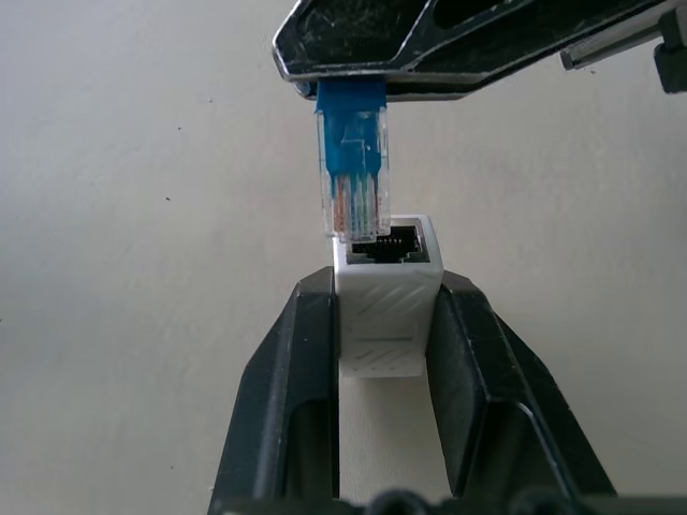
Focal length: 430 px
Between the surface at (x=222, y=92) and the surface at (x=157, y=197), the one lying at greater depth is the surface at (x=222, y=92).
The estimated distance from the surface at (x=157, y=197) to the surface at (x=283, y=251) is 4.6 centimeters.
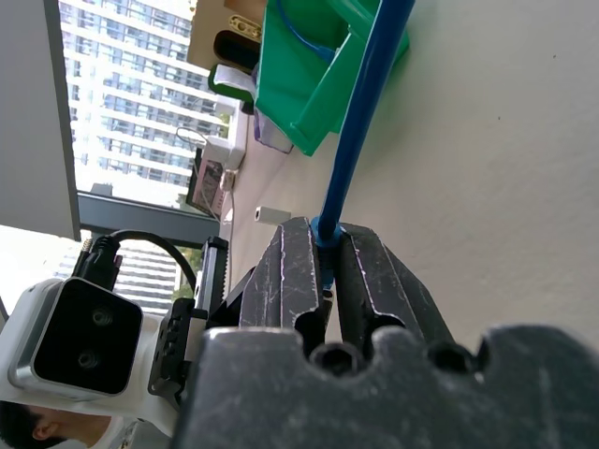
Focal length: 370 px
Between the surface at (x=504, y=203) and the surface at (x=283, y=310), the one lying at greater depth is the surface at (x=504, y=203).
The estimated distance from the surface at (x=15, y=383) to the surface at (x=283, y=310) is 13.7 centimeters.
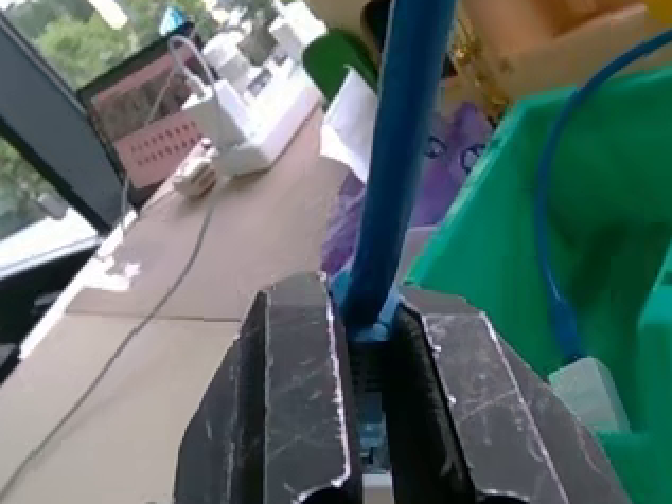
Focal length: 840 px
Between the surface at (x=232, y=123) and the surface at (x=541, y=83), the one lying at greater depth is the surface at (x=232, y=123).
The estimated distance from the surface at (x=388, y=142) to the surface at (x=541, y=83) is 43.7 centimeters.
